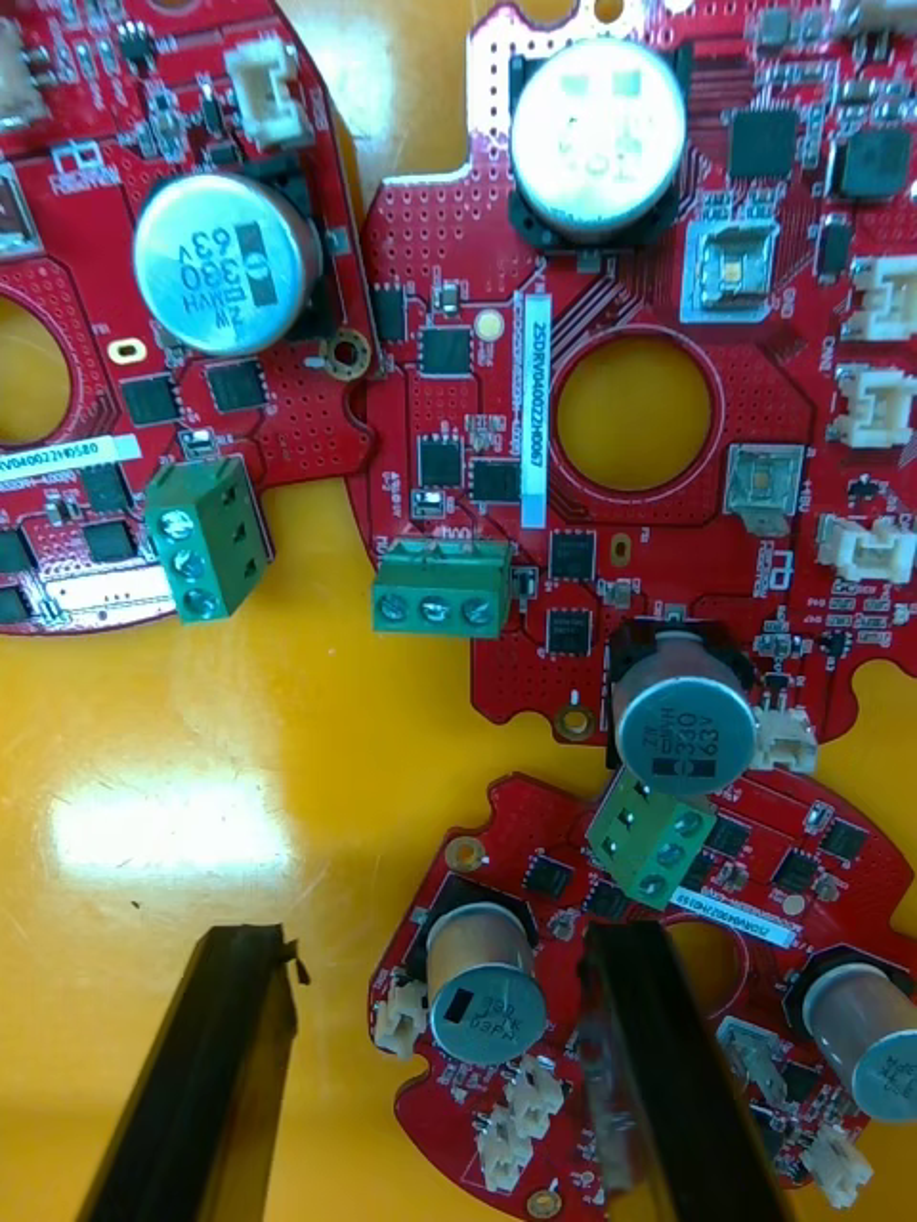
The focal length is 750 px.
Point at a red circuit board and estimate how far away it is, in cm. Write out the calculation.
Position in the image: (85, 180)
Edges: (39, 316), (371, 316)
Size in the image = 371 - 39 = 332 px
Physical size: about 3.8 cm
Depth = focal length * physical size / size in the image = 750 * 3.8 / 332 = 8.6 cm
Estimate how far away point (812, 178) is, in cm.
7.9
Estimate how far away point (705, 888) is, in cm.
11.8
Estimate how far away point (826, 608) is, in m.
0.095
